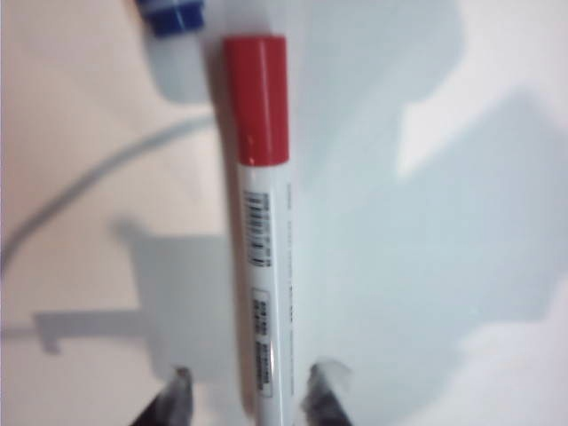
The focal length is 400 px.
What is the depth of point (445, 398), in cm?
17.1
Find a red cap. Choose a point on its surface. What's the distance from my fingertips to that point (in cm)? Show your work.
Where the fingertips would meet: pixel (251, 368), depth ≈ 9.6 cm
Red cap: pixel (255, 58), depth ≈ 9.5 cm
Forward = object depth − fingertip depth = 9.5 − 9.6 = -0.1 cm
Right of the fingertips ≈ 0.1 cm
Down from the fingertips ≈ -7.3 cm
Distance = √(forward² + right² + down²) = √((-0.1)² + 0.1² + (-7.3)²) = 7.3 cm
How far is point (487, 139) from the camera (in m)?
0.121
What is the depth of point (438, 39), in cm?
10.7
